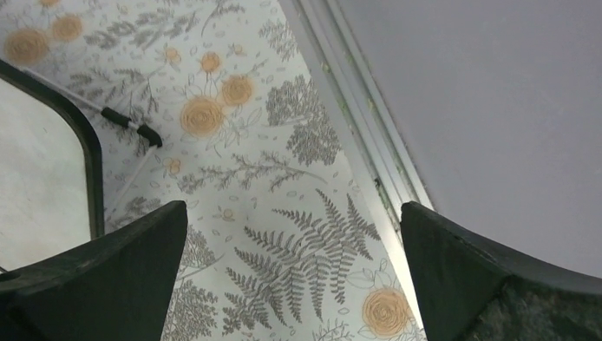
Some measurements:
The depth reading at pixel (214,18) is 36.3 centimetres.
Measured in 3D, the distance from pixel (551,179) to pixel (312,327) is 21.7 centimetres.
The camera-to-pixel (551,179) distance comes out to 27.8 centimetres.
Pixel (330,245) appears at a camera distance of 32.7 centimetres.
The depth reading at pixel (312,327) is 31.2 centimetres.
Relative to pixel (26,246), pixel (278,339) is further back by 7.2 centimetres.
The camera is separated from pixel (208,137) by 33.9 centimetres.
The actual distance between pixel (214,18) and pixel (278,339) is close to 29.9 centimetres.
